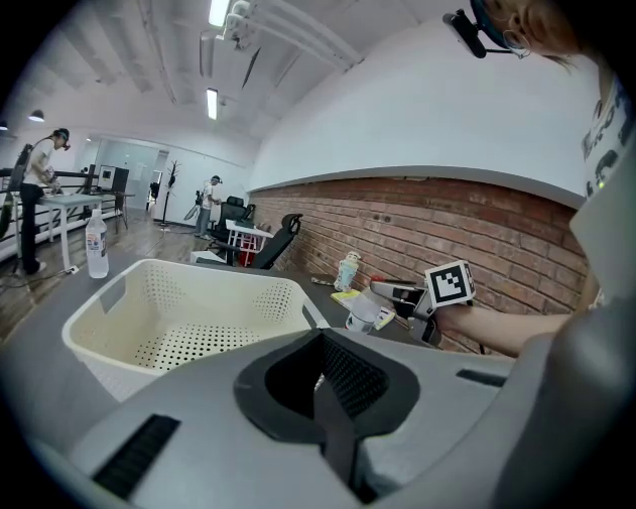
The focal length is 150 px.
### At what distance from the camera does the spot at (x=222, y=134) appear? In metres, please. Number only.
3.196

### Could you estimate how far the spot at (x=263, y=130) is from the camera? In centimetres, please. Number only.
326.7

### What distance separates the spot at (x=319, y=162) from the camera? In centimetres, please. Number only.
112.0

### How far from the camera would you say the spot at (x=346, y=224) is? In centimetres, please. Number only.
99.7

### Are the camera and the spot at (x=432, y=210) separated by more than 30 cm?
Yes

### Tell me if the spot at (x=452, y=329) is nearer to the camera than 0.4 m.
Yes

